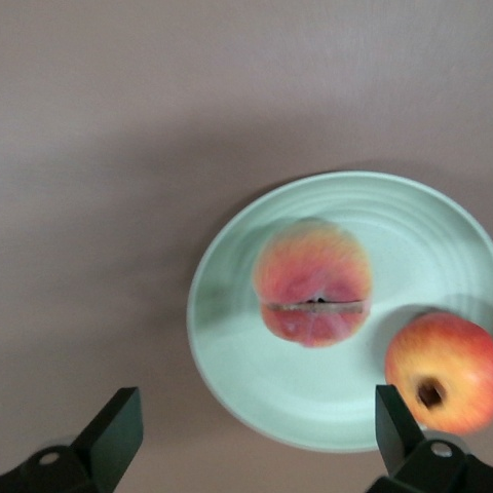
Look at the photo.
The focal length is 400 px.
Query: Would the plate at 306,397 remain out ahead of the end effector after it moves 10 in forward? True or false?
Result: false
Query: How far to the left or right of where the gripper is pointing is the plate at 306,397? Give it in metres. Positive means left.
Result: -0.030
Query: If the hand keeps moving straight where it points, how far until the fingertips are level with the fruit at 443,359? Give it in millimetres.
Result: 80
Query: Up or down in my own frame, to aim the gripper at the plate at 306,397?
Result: down
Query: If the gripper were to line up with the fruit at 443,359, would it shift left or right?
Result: right
